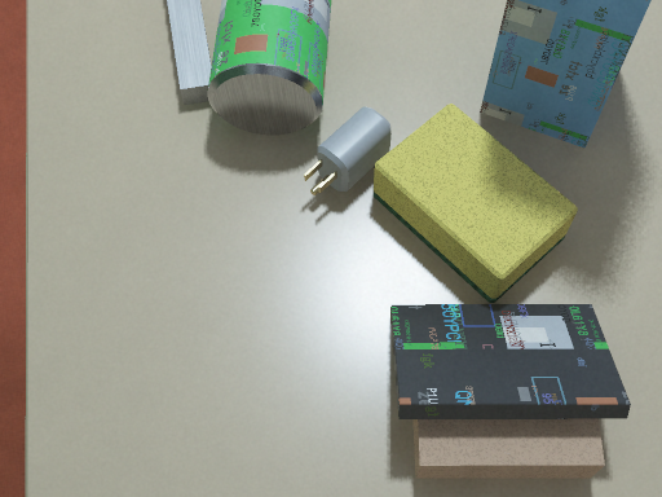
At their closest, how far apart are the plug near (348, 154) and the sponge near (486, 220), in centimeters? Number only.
1.0
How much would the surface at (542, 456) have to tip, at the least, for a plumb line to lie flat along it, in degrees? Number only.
90
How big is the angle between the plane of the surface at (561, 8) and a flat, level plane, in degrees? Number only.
90
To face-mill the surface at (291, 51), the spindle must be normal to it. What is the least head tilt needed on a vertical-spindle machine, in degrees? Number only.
28
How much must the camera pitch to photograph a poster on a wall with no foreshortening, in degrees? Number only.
63
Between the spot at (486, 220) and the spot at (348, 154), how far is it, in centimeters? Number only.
9.5
